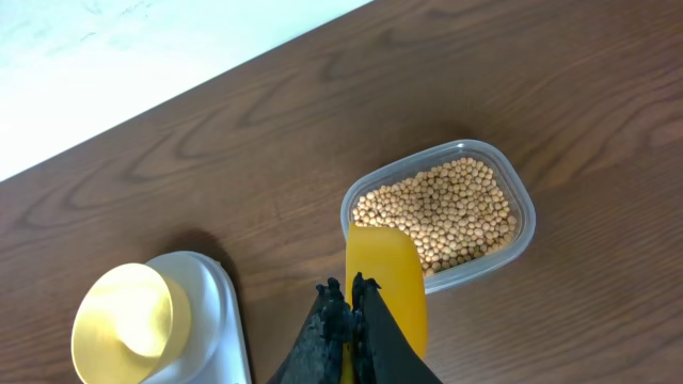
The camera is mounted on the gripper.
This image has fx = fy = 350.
Input: does pixel (x=641, y=357) exceed 17 centimeters in distance from the camera
Output: Yes.
Input: Need depth of pixel (x=101, y=188) from the camera.
Output: 51.9 centimeters.
Input: Checking: how far is pixel (x=295, y=118) from pixel (x=101, y=188)?
Output: 31.7 centimeters.
Input: Assess if pixel (x=179, y=296) is at a larger distance from the camera than pixel (x=442, y=68).
Output: No.
Input: Tell me if pixel (x=295, y=118) is nearer to the camera than 20 centimeters.
Output: No.
Input: Measure the straight-line distance from pixel (x=141, y=290) to pixel (x=450, y=174).
Output: 34.0 centimeters.
Input: Roughly how far is pixel (x=641, y=357) from pixel (x=179, y=296) in the actual scene?
Output: 42.3 centimeters.
